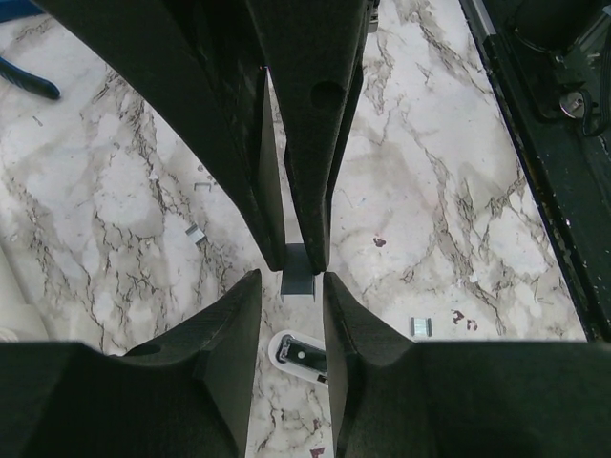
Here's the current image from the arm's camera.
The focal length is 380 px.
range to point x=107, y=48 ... 7.1 cm
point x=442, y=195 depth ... 31.0 cm
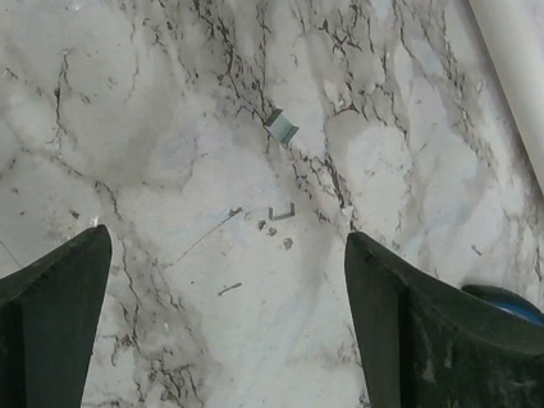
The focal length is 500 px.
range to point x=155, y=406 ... 23.4 cm
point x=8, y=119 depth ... 16.9 cm
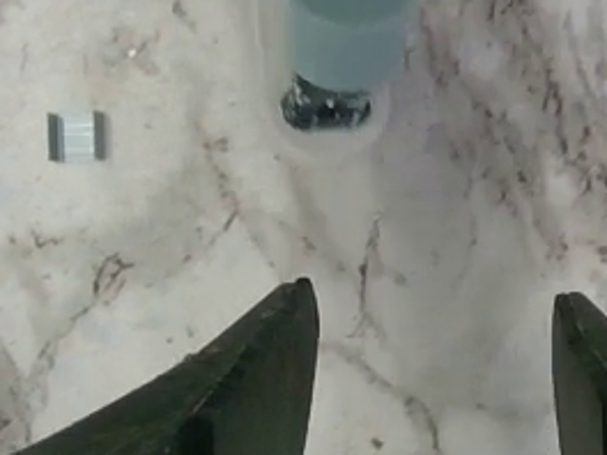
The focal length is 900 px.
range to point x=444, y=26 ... 24.2 cm
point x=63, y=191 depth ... 25.9 cm
